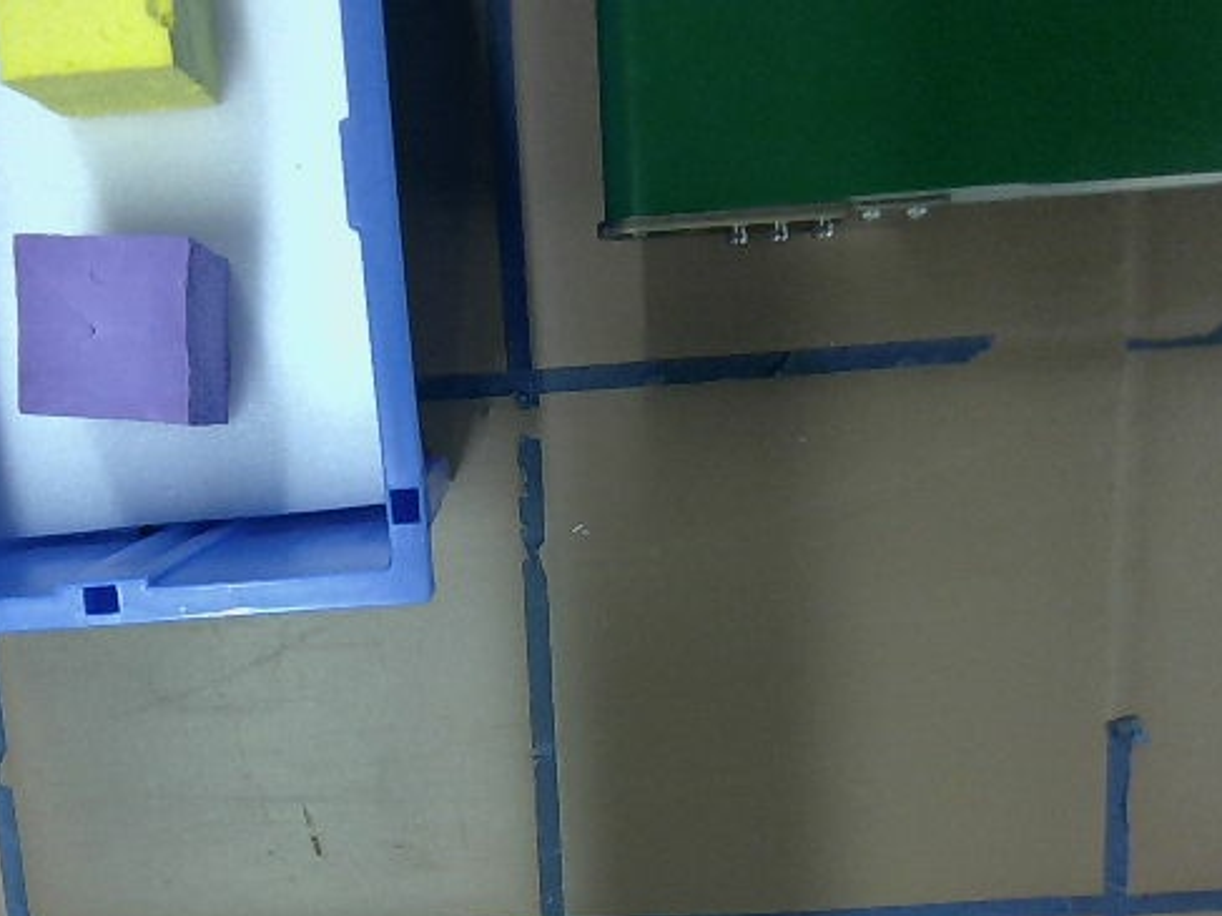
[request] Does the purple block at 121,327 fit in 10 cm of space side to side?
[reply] yes
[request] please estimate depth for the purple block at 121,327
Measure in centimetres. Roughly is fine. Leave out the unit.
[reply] 39
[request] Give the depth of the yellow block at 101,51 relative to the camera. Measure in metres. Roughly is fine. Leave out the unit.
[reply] 0.37
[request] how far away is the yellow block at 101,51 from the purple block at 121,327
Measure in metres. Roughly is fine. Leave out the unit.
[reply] 0.09
